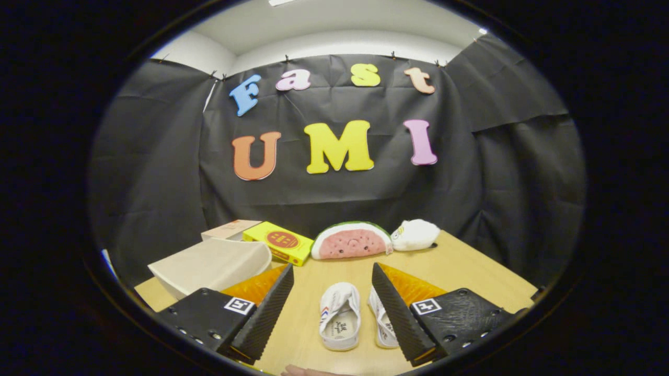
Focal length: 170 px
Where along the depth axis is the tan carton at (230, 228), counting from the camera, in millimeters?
598

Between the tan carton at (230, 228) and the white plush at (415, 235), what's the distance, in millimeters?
745

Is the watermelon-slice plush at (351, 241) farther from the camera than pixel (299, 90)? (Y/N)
N

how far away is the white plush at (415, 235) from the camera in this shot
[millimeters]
540

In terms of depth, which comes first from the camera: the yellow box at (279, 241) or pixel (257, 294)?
pixel (257, 294)

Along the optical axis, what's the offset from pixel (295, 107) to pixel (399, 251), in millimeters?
-303

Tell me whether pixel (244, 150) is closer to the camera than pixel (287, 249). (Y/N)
N

